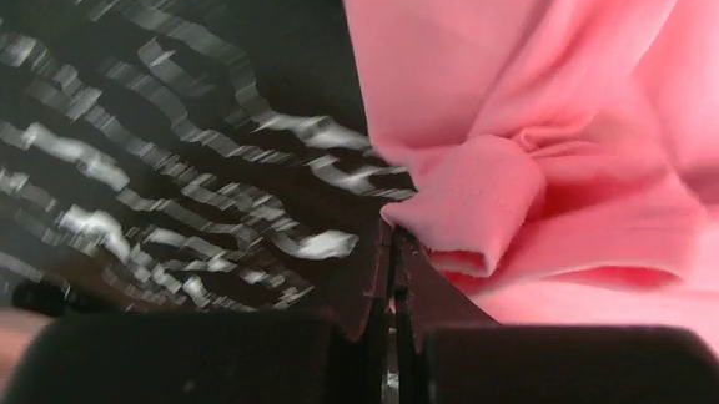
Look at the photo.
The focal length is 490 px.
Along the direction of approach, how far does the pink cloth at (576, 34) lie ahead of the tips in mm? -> 34 mm
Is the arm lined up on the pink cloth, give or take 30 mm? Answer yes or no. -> no
